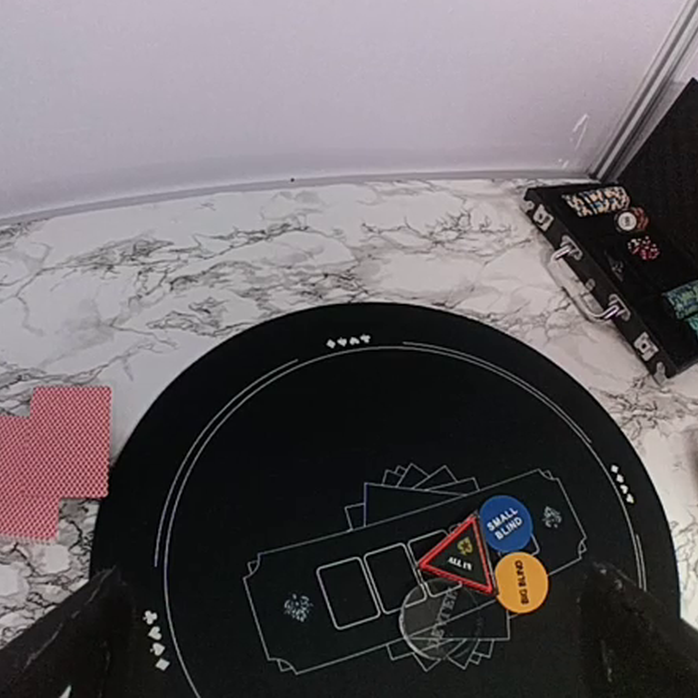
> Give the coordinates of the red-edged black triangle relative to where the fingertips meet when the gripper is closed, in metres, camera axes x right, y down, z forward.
[0.079, 0.118, 0.273]
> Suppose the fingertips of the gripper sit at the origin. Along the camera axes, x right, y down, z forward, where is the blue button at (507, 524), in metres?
[0.123, 0.101, 0.298]
